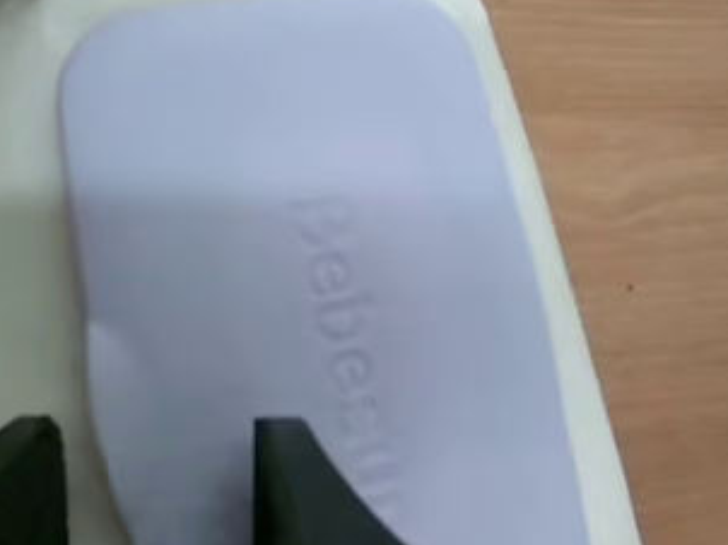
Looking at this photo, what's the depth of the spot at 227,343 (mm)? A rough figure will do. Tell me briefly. 129 mm or so.
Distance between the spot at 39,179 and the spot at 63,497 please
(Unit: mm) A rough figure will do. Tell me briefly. About 43 mm apart.
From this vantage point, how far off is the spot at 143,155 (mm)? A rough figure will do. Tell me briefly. Somewhere near 128 mm.
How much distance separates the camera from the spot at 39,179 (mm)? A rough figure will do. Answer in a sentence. I'd estimate 125 mm.
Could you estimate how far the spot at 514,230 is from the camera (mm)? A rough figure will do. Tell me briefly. Close to 153 mm.
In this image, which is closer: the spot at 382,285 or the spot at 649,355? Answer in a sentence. Pretty sure it's the spot at 382,285.
